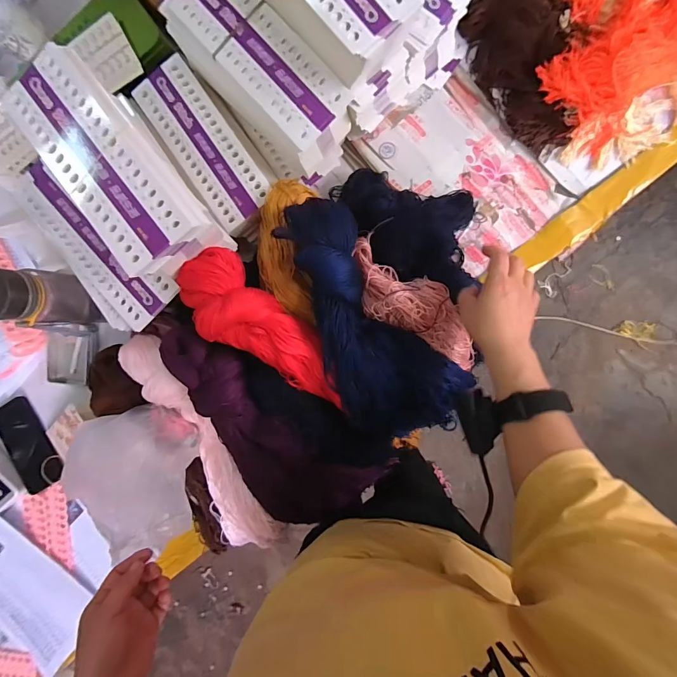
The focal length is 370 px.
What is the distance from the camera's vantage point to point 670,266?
3.854ft

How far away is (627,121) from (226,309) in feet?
1.969

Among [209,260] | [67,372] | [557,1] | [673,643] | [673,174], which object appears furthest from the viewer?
[673,174]

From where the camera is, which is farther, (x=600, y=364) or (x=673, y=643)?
(x=600, y=364)

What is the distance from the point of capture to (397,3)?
37.7 centimetres

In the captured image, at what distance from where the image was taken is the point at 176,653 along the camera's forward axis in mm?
1362

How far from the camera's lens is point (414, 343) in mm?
503

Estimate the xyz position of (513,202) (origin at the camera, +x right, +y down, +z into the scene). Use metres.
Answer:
(0.257, -0.199, 0.543)

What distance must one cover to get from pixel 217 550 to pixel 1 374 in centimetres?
46.5

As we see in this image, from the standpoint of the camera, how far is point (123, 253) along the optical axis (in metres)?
0.389

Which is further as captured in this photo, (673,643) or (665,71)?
(665,71)

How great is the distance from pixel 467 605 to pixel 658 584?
4.55 inches

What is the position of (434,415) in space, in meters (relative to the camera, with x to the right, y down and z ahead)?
(0.134, 0.107, 0.515)

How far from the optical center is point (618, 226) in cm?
120.7

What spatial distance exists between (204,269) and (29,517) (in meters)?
0.600

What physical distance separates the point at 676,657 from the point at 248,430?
0.427m

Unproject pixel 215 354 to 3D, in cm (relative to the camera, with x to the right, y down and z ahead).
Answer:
(-15.9, 2.0, 48.0)

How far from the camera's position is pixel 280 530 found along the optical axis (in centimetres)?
56.6

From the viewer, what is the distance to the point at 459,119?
0.548m

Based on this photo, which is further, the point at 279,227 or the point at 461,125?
the point at 461,125

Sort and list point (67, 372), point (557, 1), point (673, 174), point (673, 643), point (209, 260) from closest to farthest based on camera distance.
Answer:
1. point (673, 643)
2. point (209, 260)
3. point (557, 1)
4. point (67, 372)
5. point (673, 174)

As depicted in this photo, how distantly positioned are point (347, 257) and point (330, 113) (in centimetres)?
17.0

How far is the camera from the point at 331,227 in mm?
435
